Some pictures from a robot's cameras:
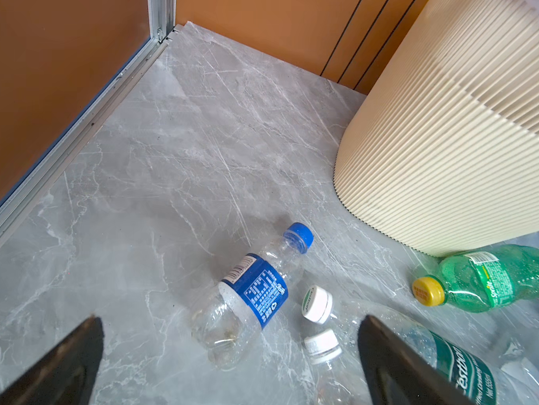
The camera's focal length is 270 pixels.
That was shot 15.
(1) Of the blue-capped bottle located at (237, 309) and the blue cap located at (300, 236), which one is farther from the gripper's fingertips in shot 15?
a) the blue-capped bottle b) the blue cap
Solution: b
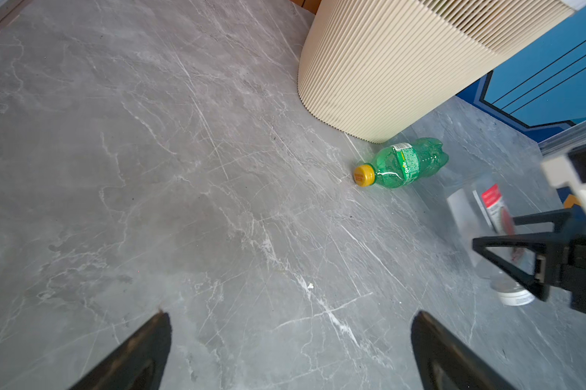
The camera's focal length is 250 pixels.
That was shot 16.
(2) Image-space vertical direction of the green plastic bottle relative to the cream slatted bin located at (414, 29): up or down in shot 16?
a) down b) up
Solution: a
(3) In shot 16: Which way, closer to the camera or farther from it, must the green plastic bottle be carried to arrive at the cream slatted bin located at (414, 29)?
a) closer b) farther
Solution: a
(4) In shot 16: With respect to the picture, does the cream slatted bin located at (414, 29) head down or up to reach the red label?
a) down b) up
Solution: a
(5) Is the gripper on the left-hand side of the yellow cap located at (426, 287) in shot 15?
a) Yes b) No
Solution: a
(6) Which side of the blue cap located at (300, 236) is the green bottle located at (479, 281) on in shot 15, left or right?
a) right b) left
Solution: a
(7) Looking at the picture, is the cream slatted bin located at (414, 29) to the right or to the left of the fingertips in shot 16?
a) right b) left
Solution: a
